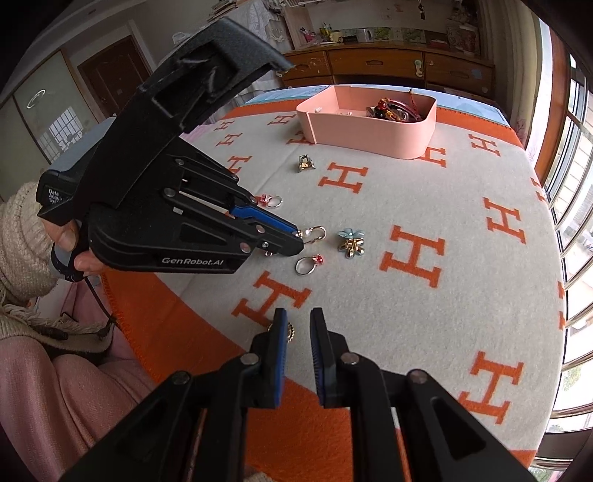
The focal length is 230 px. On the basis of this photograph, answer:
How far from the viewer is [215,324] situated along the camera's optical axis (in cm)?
16.9

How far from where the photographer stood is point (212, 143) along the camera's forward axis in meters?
0.401

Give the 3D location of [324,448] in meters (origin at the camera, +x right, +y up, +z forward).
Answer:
(0.016, -0.116, 0.099)

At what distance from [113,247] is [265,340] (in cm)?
7.4

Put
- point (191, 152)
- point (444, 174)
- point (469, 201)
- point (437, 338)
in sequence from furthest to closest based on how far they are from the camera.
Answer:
point (444, 174), point (469, 201), point (191, 152), point (437, 338)

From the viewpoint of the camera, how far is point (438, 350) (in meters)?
0.114

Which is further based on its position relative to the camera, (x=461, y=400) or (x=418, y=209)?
(x=418, y=209)

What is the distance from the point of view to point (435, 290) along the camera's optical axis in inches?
5.37

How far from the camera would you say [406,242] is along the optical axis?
16.4 cm

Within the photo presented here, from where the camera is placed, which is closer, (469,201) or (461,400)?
(461,400)

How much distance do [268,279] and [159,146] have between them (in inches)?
5.24

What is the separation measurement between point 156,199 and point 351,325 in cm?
13.6

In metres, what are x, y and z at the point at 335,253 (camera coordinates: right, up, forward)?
(0.030, 0.002, 0.177)

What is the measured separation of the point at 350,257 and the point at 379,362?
0.265 ft

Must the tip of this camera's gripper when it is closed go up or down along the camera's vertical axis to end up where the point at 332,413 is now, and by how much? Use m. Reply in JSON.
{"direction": "down", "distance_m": 0.059}

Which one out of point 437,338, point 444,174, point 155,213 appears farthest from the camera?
point 444,174

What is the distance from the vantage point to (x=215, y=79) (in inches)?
2.07

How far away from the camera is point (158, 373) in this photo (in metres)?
0.153

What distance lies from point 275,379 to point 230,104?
5.629 feet

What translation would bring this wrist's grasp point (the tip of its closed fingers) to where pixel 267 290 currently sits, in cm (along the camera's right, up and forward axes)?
(-2.5, 1.0, 4.5)

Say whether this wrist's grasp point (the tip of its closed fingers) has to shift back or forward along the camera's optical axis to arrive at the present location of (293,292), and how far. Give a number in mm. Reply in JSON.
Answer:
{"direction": "forward", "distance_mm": 38}

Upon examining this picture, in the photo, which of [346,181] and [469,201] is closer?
[469,201]

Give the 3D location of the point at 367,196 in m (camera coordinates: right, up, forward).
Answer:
(0.066, 0.055, 0.202)

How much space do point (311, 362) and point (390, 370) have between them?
0.051m

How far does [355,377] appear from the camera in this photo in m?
0.068

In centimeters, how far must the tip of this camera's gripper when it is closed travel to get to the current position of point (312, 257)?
5.8

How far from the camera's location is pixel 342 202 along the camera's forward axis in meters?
0.206
